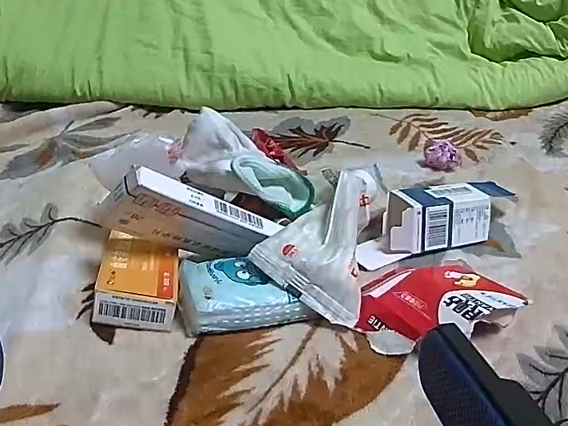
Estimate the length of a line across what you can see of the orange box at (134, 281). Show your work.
True size ≈ 4.6 cm
Edge pixels: (96, 277), (177, 286)
Apparent size = sqrt((177 - 96)^2 + (286 - 277)^2) = 81 px
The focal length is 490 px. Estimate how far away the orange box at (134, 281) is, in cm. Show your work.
Depth = focal length * true size / apparent size = 490 * 4.6 / 81 = 27.8 cm
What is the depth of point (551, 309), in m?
0.254
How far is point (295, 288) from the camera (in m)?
0.272
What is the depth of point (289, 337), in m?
0.265
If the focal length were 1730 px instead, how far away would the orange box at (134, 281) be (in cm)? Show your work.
Depth = focal length * true size / apparent size = 1730 * 4.6 / 81 = 98.2 cm
